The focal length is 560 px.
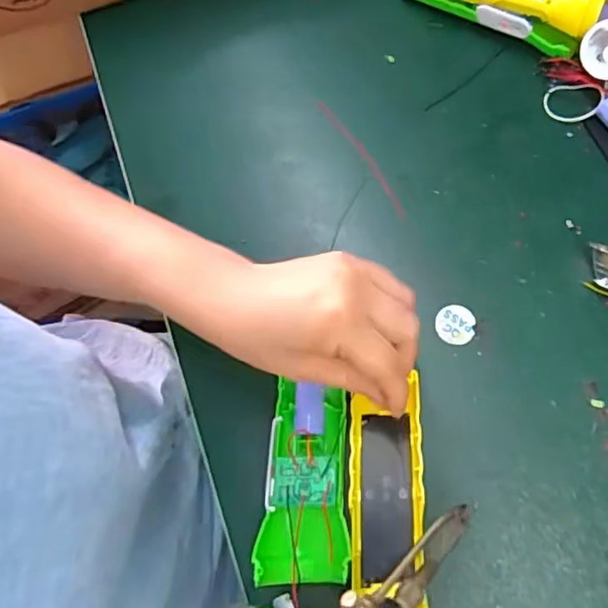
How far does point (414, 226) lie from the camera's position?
0.401 meters

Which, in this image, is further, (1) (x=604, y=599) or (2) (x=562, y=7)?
(2) (x=562, y=7)

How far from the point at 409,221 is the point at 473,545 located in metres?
0.215

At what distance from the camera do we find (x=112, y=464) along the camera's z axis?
10.39 inches

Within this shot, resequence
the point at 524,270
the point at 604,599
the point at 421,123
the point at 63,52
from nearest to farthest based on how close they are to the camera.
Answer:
the point at 604,599 < the point at 524,270 < the point at 421,123 < the point at 63,52

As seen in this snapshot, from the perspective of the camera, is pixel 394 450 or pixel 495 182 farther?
pixel 495 182

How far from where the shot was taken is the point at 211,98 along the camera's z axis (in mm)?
469

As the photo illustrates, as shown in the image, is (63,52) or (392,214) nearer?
(392,214)

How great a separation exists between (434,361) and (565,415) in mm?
90

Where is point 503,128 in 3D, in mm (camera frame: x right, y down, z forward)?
(161, -141, 407)

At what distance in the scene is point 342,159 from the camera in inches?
16.84

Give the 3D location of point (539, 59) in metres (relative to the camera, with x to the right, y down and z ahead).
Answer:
(0.198, -0.206, 0.415)

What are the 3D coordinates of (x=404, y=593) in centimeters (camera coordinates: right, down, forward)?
(5.2, 13.4, 28.1)

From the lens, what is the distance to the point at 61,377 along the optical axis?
0.849 ft

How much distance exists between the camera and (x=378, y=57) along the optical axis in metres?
0.447

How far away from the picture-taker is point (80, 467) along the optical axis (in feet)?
0.818

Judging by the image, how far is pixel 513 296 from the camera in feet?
1.214

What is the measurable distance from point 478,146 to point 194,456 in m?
0.293

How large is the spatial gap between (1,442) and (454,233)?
287 millimetres

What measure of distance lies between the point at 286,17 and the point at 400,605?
1.509 feet

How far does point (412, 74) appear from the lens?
17.23 inches

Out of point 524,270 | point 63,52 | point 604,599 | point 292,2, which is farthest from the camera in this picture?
point 63,52

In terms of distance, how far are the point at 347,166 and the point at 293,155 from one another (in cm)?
4.4
